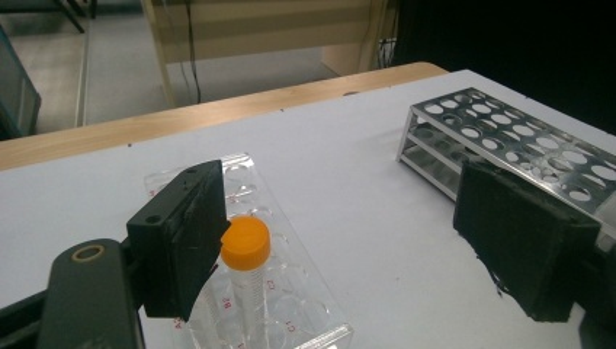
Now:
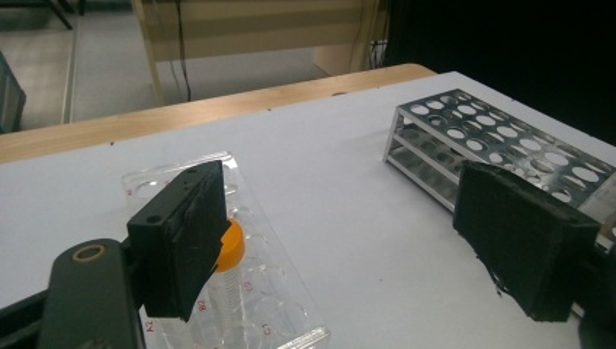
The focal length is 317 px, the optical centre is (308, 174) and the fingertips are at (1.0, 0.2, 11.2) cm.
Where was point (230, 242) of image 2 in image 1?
[257, 241]
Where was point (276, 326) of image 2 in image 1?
[299, 323]
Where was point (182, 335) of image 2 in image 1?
[208, 331]
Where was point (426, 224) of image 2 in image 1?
[441, 224]
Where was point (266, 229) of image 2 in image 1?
[286, 228]
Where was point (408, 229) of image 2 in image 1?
[424, 228]
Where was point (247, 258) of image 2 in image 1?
[270, 256]
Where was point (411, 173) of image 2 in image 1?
[425, 172]
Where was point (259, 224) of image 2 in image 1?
[278, 224]
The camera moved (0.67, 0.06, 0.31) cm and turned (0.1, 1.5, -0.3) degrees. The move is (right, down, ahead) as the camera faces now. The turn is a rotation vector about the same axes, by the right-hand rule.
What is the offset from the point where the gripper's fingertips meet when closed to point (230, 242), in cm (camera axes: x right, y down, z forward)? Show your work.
In image 1: (257, 241)
Lens distortion: small
With the camera's turn undone = (257, 241) rotated by (-0.1, -1.5, 0.3) degrees = (248, 242)
Disparity in x = 248 - 230 = 18 px
Pixels from centre = 248 - 308 = -60 px
Depth = (focal length × move right - pixels from centre × move ahead) / disparity = (317 × 0.67 - (-60) × 0.31) / 18 = (212.39 - (-18.6)) / 18 = 230.99 / 18 = 12.8 cm
Right of the camera = (x - centre x) × depth / focal length = (230 - 308) × 12.8 / 317 = -3.1 cm
Down from the camera = (y - centre y) × depth / focal length = (242 - 174) × 12.8 / 317 = 2.7 cm
From the fingertips = (right, down, depth) - fingertips = (-3.1, 2.7, 12.8) - (1.0, 0.2, 11.2) = (-4.1, 2.5, 1.6) cm
Would the fingertips close on that exact spot? no
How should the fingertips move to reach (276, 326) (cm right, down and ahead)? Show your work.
In image 1: (299, 323)
Lens distortion: small
With the camera's turn undone = (299, 323) rotated by (-0.1, -1.5, 0.3) degrees = (290, 324)
Disparity in x = 290 - 276 = 14 px
Pixels from centre = 290 - 308 = -18 px
Depth = (focal length × move right - pixels from centre × move ahead) / disparity = (317 × 0.67 - (-18) × 0.31) / 14 = (212.39 - (-5.58)) / 14 = 217.97 / 14 = 15.6 cm
Right of the camera = (x - centre x) × depth / focal length = (276 - 308) × 15.6 / 317 = -1.6 cm
Down from the camera = (y - centre y) × depth / focal length = (326 - 174) × 15.6 / 317 = 7.5 cm
From the fingertips = (right, down, depth) - fingertips = (-1.6, 7.5, 15.6) - (1.0, 0.2, 11.2) = (-2.6, 7.3, 4.4) cm
Would the fingertips close on that exact spot? no
